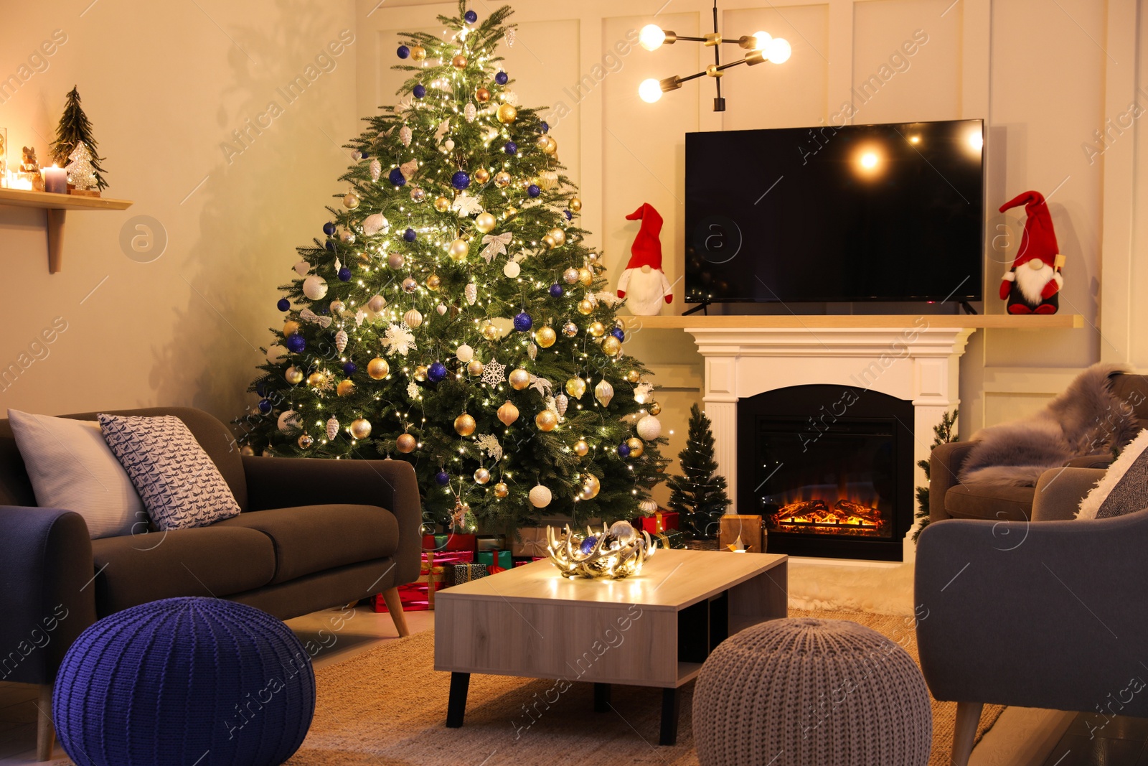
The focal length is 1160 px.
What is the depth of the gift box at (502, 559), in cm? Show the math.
Opposite edges: (477, 559), (512, 559)
Real size: about 14.7 cm
Size in pixels = 512 - 477 = 35 px
Depth = focal length * real size / size in pixels = 1160 * 14.7 / 35 = 487.2 cm
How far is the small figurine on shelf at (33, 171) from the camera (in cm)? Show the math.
Opposite edges: (24, 146), (37, 191)
Real size: about 16.6 cm
Size in pixels = sqrt((37 - 24)^2 + (191 - 146)^2) = 47 px
Depth = focal length * real size / size in pixels = 1160 * 16.6 / 47 = 409.7 cm
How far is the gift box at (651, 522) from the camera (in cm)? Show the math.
Opposite edges: (632, 525), (678, 516)
Real size: about 21.8 cm
Size in pixels = sqrt((678 - 632)^2 + (525 - 516)^2) = 47 px
Depth = focal length * real size / size in pixels = 1160 * 21.8 / 47 = 538.0 cm
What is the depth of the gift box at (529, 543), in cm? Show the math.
Opposite edges: (511, 542), (547, 542)
Real size: about 15.5 cm
Size in pixels = 547 - 511 = 36 px
Depth = focal length * real size / size in pixels = 1160 * 15.5 / 36 = 499.4 cm
